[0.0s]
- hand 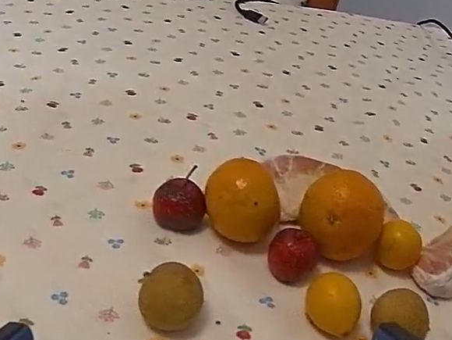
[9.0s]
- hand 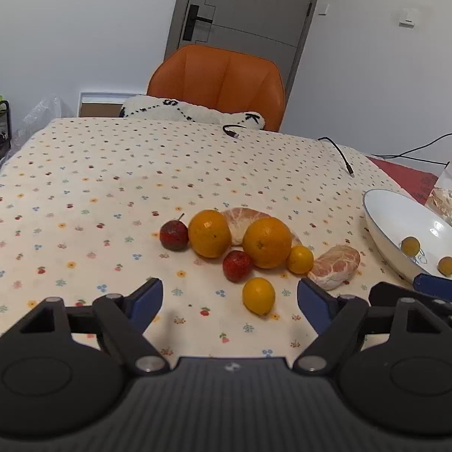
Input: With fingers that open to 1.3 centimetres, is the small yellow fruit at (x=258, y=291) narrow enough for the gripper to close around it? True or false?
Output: false
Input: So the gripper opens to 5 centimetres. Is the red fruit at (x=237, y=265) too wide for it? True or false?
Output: false
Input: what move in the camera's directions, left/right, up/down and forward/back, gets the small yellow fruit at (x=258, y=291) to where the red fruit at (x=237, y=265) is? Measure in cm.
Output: 1.4 centimetres left, 1.6 centimetres up, 2.0 centimetres forward
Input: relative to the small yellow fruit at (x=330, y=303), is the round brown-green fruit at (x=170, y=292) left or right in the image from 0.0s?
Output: left
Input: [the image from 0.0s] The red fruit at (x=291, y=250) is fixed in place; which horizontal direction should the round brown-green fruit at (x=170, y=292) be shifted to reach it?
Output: right
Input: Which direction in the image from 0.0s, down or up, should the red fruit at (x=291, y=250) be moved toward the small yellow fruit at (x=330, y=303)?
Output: down
